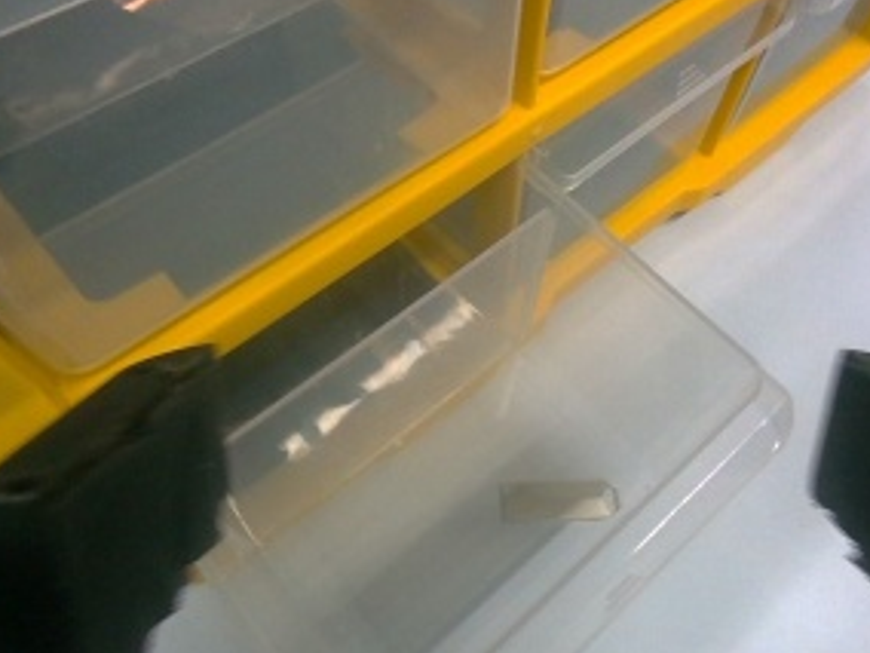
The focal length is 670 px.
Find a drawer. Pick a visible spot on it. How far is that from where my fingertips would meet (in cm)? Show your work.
Where the fingertips would meet: at (516, 400), depth ≈ 11.4 cm
Drawer: at (494, 464), depth ≈ 24.2 cm
Forward = object depth − fingertip depth = 24.2 − 11.4 = 12.8 cm
Right of the fingertips ≈ 0.3 cm
Down from the fingertips ≈ 3.2 cm
Distance = √(forward² + right² + down²) = √(12.8² + 0.3² + 3.2²) = 13.2 cm
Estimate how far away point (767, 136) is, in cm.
29.0
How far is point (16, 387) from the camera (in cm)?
10.4
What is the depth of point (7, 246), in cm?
9.3
